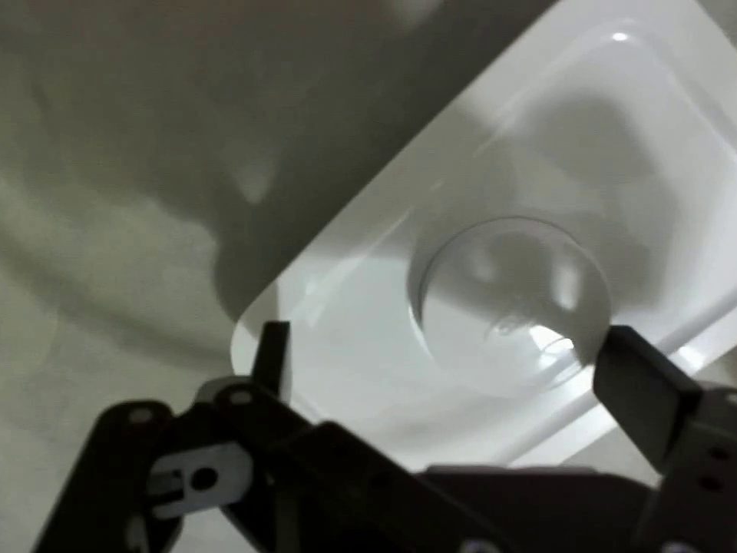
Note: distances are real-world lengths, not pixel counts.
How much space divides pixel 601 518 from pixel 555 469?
0.041 ft

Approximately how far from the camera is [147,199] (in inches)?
7.55

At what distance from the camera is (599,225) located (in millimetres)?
184

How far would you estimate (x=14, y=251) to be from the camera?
0.201 m

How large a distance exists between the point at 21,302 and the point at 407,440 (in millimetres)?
156

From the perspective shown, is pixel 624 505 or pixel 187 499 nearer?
pixel 624 505

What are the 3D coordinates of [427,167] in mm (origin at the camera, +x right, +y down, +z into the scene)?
(18, -33, 171)

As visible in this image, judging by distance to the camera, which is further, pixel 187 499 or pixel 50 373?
pixel 50 373

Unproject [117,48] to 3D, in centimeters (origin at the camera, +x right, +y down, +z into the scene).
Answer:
(-7.9, -7.1, 17.4)

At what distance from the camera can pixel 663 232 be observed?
0.185 metres

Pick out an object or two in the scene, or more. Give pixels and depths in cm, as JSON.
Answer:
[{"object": "round disc", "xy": [515, 308], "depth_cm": 17.6}]

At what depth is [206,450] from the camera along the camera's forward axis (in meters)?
0.109

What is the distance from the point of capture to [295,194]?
189mm

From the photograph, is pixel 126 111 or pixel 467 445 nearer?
pixel 126 111

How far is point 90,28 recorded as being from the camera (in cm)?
17.2

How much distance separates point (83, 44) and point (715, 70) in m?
0.187

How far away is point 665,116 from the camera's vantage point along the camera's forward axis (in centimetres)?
17.1

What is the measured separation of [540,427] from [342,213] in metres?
0.110
